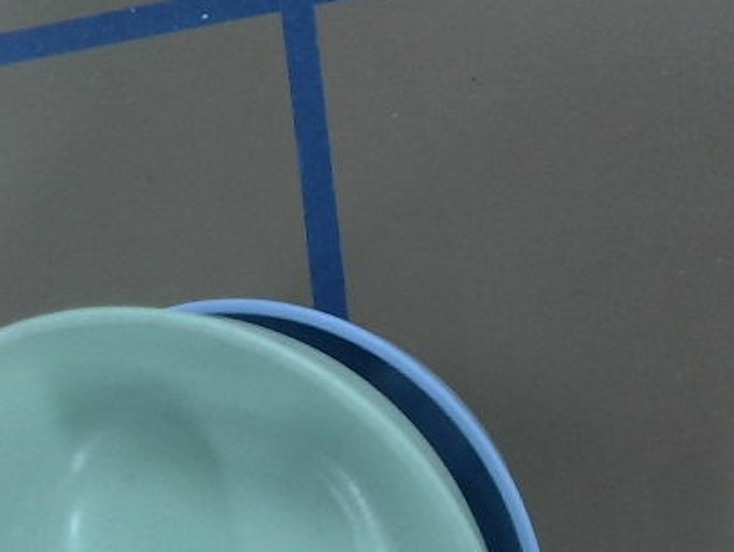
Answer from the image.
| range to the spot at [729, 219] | 21.0 cm |
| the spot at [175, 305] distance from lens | 25.3 cm |
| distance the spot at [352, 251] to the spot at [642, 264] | 8.0 cm |
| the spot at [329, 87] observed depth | 23.7 cm |
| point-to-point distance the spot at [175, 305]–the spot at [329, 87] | 7.9 cm |
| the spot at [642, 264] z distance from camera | 21.6 cm |
